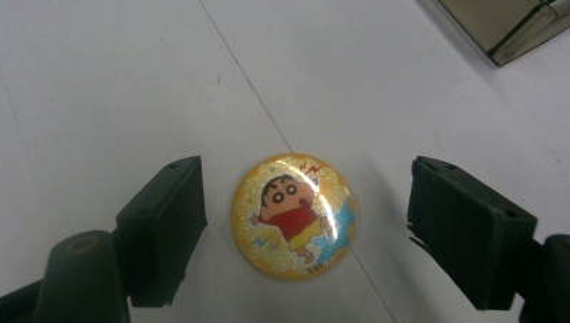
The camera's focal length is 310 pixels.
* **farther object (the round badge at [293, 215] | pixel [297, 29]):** pixel [297, 29]
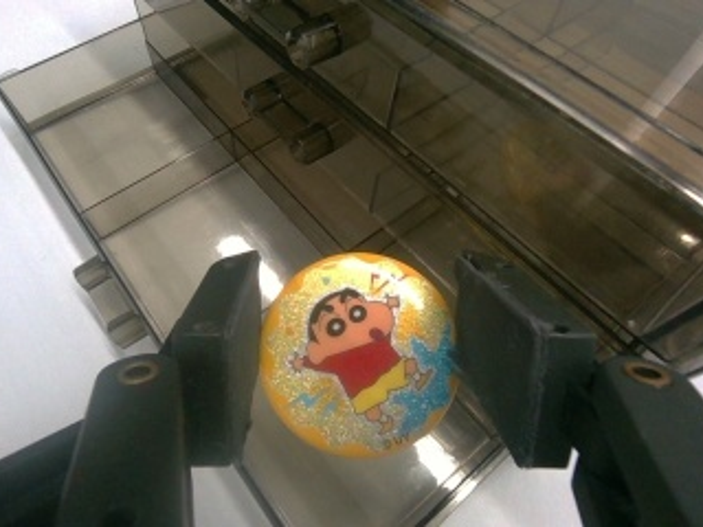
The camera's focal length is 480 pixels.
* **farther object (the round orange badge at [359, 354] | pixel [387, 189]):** pixel [387, 189]
